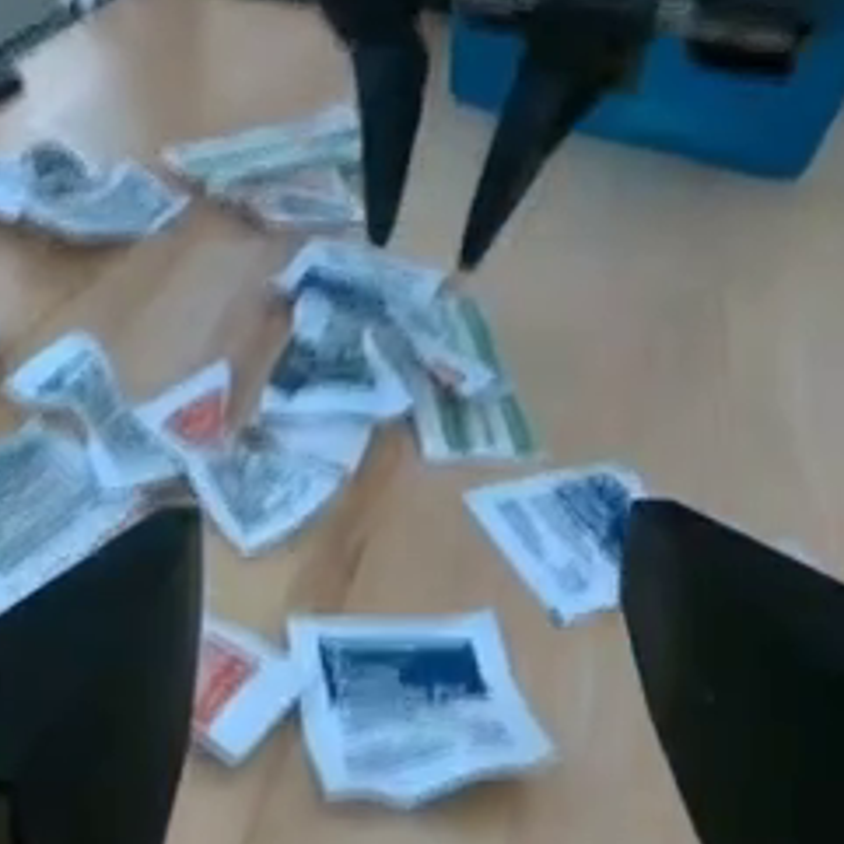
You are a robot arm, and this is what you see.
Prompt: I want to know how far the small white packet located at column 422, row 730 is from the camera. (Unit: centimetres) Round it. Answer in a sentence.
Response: The camera is separated from the small white packet located at column 422, row 730 by 24 cm.

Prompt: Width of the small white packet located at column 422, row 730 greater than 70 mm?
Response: No.

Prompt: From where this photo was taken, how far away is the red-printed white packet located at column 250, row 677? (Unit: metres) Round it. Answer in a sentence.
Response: Looking through the camera, the red-printed white packet located at column 250, row 677 is about 0.24 m away.

